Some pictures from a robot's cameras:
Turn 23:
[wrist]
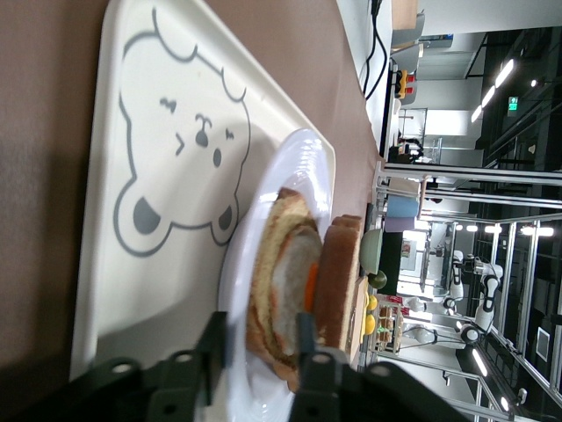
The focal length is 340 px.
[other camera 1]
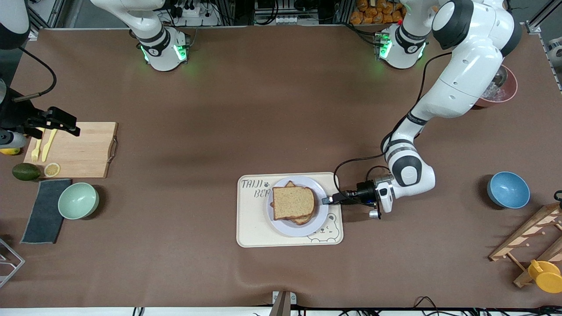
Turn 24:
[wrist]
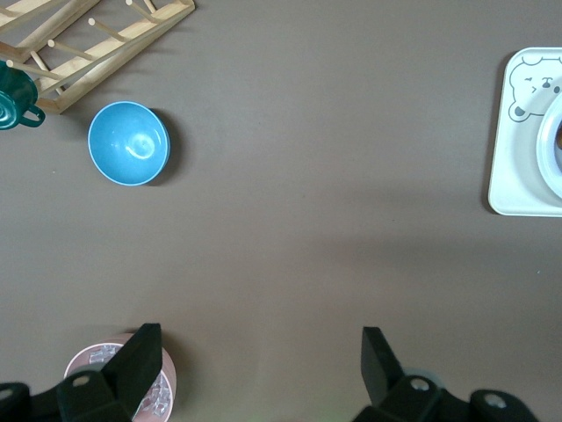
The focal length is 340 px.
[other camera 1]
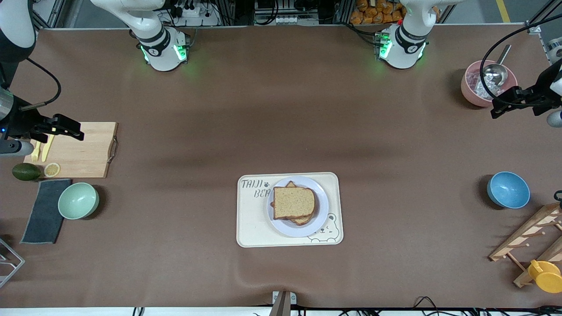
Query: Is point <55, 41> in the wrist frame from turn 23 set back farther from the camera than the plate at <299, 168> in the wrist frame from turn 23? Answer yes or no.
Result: no
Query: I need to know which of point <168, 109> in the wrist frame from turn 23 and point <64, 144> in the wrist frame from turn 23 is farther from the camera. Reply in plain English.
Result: When point <168, 109> in the wrist frame from turn 23 and point <64, 144> in the wrist frame from turn 23 are compared by camera distance, the farther is point <168, 109> in the wrist frame from turn 23.
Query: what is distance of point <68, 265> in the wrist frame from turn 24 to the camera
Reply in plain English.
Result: Looking through the camera, point <68, 265> in the wrist frame from turn 24 is about 652 mm away.
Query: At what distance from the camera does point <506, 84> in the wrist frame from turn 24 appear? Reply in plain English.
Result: Along the camera's viewing axis, point <506, 84> in the wrist frame from turn 24 is 544 mm out.
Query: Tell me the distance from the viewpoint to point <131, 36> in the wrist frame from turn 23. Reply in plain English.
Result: The estimated depth of point <131, 36> in the wrist frame from turn 23 from the camera is 126 mm.
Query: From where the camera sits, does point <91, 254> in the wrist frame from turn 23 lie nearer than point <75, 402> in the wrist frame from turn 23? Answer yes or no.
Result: no
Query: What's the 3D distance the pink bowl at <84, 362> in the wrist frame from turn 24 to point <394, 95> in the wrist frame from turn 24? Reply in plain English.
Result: The actual distance between the pink bowl at <84, 362> in the wrist frame from turn 24 and point <394, 95> in the wrist frame from turn 24 is close to 721 mm.
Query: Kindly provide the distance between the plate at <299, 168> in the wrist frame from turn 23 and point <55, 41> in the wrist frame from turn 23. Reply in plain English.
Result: The plate at <299, 168> in the wrist frame from turn 23 and point <55, 41> in the wrist frame from turn 23 are 164 mm apart.
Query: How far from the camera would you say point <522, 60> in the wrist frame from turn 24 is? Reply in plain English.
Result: Point <522, 60> in the wrist frame from turn 24 has a depth from the camera of 536 mm.
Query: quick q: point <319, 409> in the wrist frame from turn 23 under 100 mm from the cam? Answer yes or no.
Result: yes
